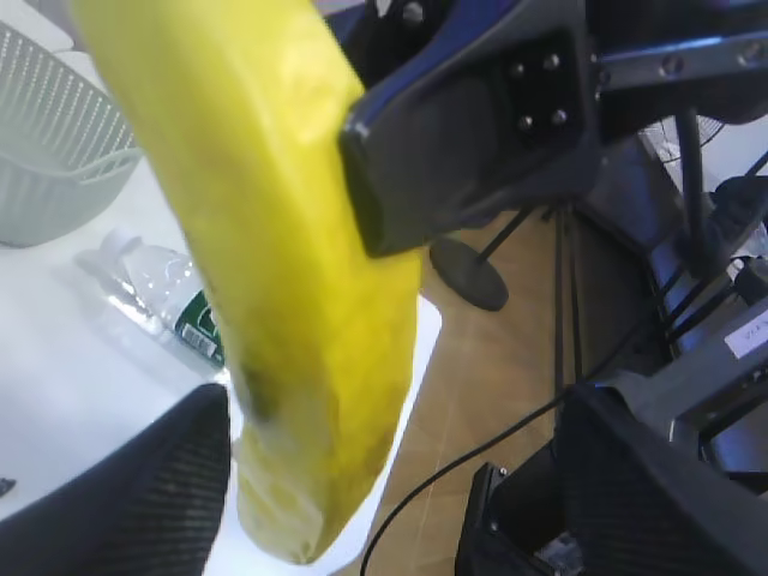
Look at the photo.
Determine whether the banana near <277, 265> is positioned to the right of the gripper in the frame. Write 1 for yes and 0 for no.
0

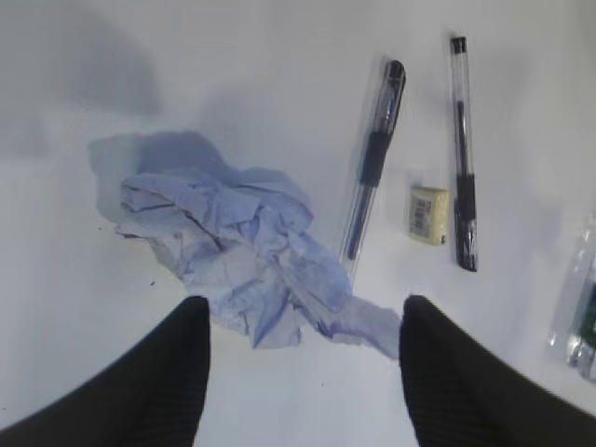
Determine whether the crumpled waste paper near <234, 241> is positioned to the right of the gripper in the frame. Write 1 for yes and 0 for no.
0

